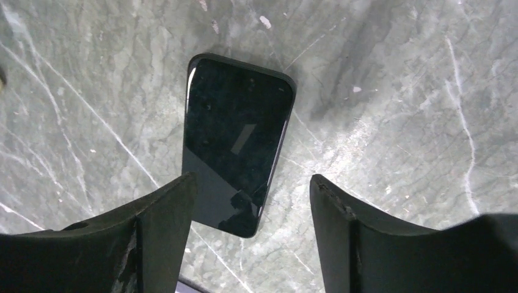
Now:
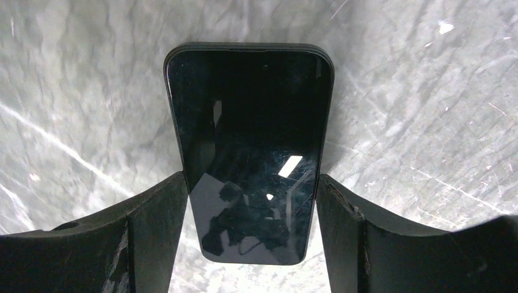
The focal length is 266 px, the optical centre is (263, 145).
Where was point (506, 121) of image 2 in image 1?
[413, 161]
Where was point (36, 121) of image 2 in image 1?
[101, 115]
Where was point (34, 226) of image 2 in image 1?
[85, 186]
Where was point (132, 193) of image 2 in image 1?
[149, 173]
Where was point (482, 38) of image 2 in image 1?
[383, 98]
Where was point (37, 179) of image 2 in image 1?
[94, 152]
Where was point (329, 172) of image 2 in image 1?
[284, 179]
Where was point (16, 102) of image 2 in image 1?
[92, 101]
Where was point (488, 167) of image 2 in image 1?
[406, 196]
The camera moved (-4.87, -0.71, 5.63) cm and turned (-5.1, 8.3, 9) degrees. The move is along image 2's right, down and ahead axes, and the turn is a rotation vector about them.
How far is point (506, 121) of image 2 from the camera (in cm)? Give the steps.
Match in image 1: (413, 161)
Lens distortion: small
Corrected for the turn = (413, 161) rotated by (5.1, -8.3, -9) degrees = (365, 118)
Disparity in x = 365 − 506 = -141 px
Pixels from centre = 365 − 263 = 102 px
Depth = (focal length × move right − pixels from centre × move ahead) / disparity = (266 × (-4.87) − 102 × 5.63) / (-141) = (-1295.42 − 574.26) / (-141) = -1869.68 / (-141) = 13.3 cm
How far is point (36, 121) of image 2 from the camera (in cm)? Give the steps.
Match in image 1: (101, 115)
Lens distortion: small
Corrected for the turn = (101, 115) rotated by (5.1, -8.3, -9) degrees = (35, 118)
Disparity in y = 118 − 121 = -3 px, too small to triangulate
Estimated depth ≈ 13.3 cm
